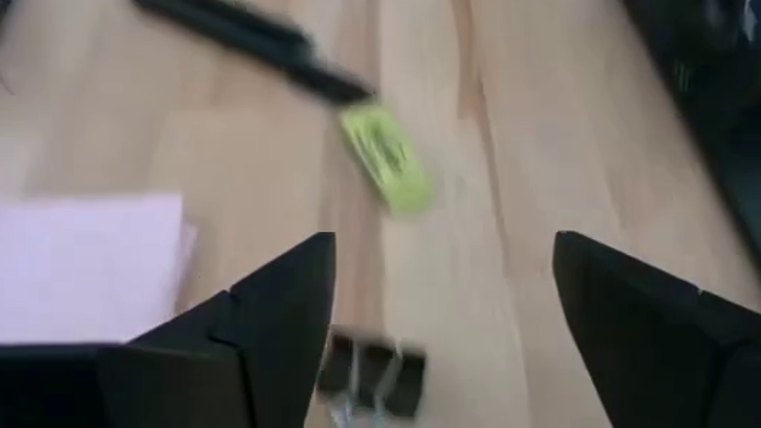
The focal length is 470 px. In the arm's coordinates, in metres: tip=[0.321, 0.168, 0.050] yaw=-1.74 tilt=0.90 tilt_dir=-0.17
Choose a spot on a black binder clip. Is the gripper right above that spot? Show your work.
Black binder clip: at (366, 371)
Where the gripper would land: (429, 317)
Gap right in the picture ≈ -0.020 m
Gap up in the picture ≈ -0.019 m
Picture right, in the arm's axes = (cos(yaw), sin(yaw)) = (cos(-1.74), sin(-1.74)) = (-0.168, -0.986)
Picture up, in the arm's axes = (-sin(yaw), cos(yaw)) = (0.986, -0.168)
Move = gap right × picture right + gap up × picture up = -0.020 × (-0.168, -0.986) + (-0.019) × (0.986, -0.168) = (-0.015, 0.023) m
Goal = tip + move = (0.321, 0.168) + (-0.015, 0.023) = (0.306, 0.191) m
Length of the move = √((-0.015)² + 0.023²) = 0.027 m
Lined up (within 0.02 m)? 0.027 ≥ 0.02, so no
